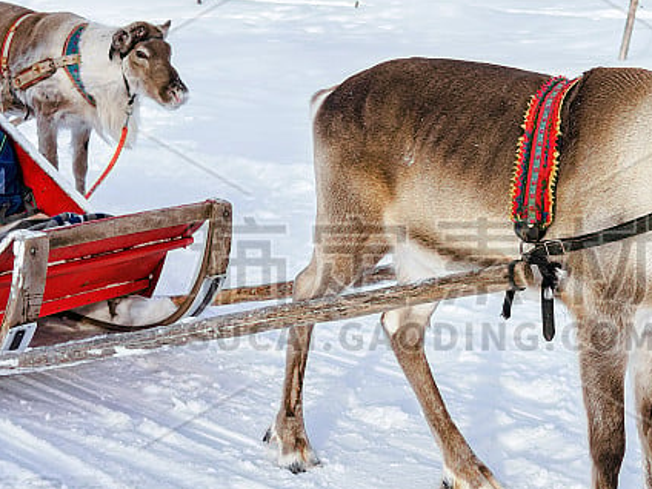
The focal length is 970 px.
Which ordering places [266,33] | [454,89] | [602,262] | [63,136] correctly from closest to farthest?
[602,262]
[454,89]
[63,136]
[266,33]

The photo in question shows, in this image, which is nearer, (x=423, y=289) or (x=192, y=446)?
(x=423, y=289)

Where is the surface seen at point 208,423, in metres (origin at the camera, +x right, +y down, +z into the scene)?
(-0.51, 0.79, 4.31)

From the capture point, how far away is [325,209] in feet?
13.5

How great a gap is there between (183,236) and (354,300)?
1602 mm

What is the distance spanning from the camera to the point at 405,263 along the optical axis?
4.05m

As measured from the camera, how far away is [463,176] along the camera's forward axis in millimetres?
3519

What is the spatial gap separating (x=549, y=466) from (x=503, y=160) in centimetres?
132

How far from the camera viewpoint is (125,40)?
7.95 metres

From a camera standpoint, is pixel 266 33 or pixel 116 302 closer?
pixel 116 302

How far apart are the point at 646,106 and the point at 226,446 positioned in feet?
7.10

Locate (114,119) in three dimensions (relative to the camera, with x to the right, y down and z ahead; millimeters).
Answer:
(-1712, -1017, 8168)

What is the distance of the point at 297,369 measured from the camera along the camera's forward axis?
416 centimetres

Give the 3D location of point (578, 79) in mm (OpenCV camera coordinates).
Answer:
(905, -592, 3434)

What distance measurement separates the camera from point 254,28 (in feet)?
73.2

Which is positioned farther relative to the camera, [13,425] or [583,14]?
[583,14]

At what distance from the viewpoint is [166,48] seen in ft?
26.8

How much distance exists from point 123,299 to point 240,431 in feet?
3.22

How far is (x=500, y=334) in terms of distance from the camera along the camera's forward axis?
5.48m

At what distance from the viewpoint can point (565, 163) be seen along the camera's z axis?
3243 mm

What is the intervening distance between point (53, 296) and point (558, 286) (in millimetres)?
2283

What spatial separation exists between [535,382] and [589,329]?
1.68 metres

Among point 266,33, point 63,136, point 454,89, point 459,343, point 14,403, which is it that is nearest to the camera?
point 454,89
